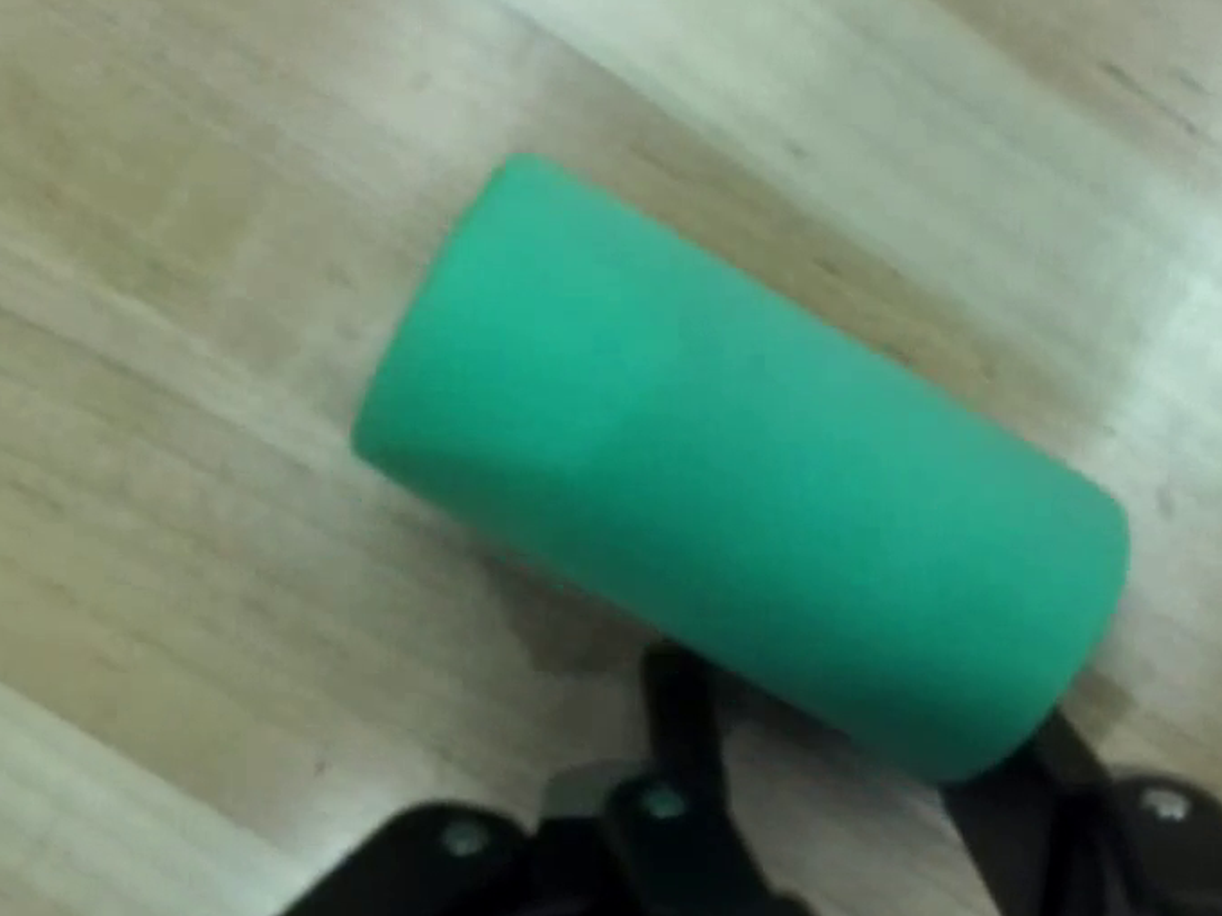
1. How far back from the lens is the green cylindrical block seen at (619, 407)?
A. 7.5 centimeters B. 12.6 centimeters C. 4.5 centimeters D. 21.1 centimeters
B
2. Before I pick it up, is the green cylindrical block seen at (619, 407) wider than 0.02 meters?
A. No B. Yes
B
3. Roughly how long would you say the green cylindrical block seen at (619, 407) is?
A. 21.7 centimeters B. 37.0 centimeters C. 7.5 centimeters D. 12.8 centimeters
C
